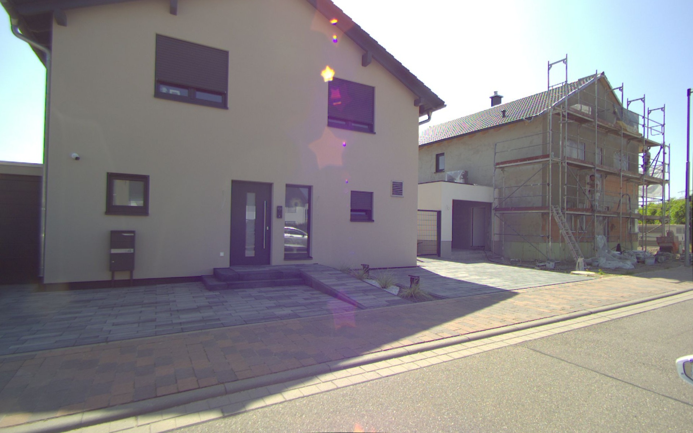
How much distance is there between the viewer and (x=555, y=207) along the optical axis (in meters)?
14.3

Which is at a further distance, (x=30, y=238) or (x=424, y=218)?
(x=424, y=218)

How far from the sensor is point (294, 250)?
980 cm

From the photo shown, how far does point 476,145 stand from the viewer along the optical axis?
18213mm

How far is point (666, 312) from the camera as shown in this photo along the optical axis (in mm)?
6062

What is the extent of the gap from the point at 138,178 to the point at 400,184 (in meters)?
7.20

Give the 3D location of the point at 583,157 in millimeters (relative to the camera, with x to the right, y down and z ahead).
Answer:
(11542, -2920, 17542)

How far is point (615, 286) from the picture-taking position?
8.27 m

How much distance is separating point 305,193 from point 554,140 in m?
12.5

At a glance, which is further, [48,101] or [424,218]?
[424,218]

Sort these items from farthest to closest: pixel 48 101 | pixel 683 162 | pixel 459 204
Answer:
pixel 459 204
pixel 683 162
pixel 48 101

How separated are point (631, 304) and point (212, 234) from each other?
29.1 ft

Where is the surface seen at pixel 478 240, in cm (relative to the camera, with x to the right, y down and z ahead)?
(680, 110, 1873)

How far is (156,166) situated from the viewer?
8056mm

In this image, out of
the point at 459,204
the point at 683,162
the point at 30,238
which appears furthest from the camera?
the point at 459,204

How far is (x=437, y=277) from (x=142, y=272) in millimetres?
6864

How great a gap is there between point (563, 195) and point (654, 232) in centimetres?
750

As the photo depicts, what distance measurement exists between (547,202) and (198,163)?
1274 centimetres

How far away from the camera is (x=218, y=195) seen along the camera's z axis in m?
8.69

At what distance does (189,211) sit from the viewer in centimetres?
837

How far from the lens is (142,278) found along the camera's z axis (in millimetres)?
7919

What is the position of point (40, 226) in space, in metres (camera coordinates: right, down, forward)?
(-6.23, 0.14, 7.18)

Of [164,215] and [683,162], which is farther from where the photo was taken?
[683,162]
